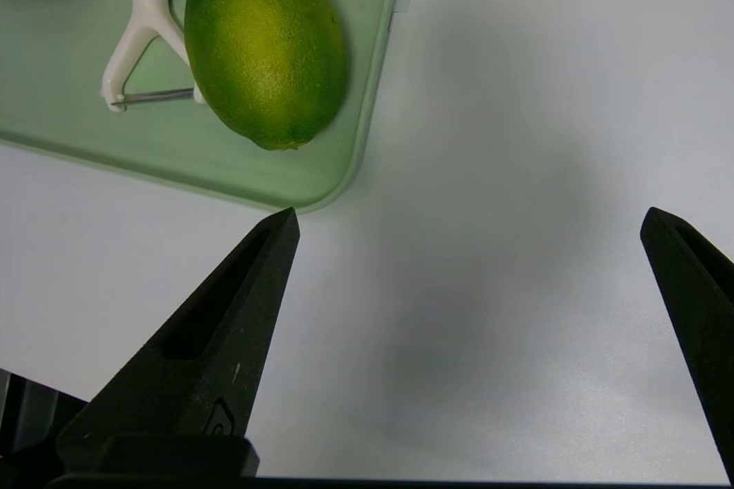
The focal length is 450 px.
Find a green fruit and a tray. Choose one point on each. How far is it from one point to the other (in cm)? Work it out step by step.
Green fruit: at (263, 33), depth ≈ 17.2 cm
Tray: at (51, 28), depth ≈ 26.7 cm
Gap in the image plane ≈ 17.0 cm
Depth gap = 26.7 − 17.2 = 9.5 cm
Total distance = √(gap in the image plane² + depth gap²) = √(17.0² + 9.5²) = 19.5 cm
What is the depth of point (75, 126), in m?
0.266
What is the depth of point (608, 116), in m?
0.202
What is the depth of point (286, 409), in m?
0.242
